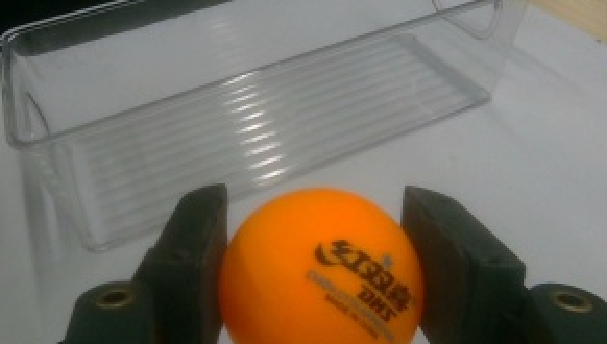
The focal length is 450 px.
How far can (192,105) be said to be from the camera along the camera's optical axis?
0.188m

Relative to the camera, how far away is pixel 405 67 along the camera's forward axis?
232 mm

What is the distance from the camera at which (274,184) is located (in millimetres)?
242

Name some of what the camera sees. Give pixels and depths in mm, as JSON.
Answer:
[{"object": "orange ball", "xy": [322, 286], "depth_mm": 66}]

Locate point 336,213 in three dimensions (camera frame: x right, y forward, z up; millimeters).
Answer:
(5, 74, -7)

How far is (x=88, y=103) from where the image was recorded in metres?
0.260

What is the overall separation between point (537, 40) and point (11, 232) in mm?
357

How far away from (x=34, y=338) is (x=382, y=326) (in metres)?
0.179

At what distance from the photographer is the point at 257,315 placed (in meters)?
0.067

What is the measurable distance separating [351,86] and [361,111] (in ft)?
0.064

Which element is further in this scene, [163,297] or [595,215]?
[595,215]

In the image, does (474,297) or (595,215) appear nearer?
(474,297)

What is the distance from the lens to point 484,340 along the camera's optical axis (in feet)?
0.218

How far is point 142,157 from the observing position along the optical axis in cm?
19.5

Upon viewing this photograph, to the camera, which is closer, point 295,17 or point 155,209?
point 155,209

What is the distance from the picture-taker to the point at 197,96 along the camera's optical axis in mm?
186

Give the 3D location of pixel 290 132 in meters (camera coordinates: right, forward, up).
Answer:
(-0.007, 0.227, 0.020)

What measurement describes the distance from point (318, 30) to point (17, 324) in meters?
0.244
